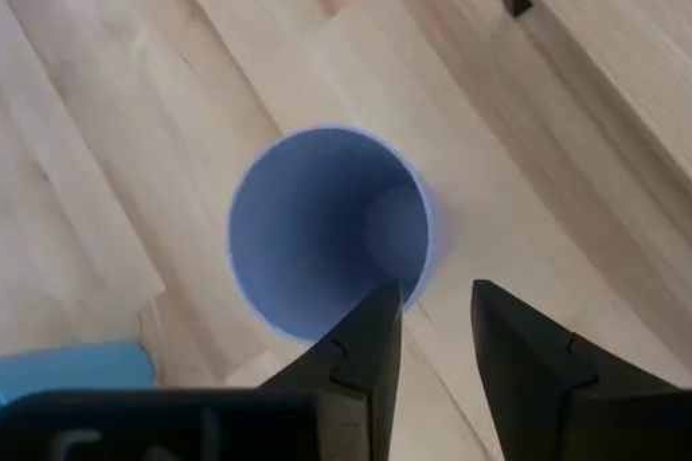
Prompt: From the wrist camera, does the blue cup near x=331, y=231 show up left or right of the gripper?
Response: left

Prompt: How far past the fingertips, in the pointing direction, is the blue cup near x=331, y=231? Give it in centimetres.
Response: 12.2 centimetres

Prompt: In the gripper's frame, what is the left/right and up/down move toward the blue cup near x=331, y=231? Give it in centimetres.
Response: left by 4.8 centimetres and down by 3.1 centimetres

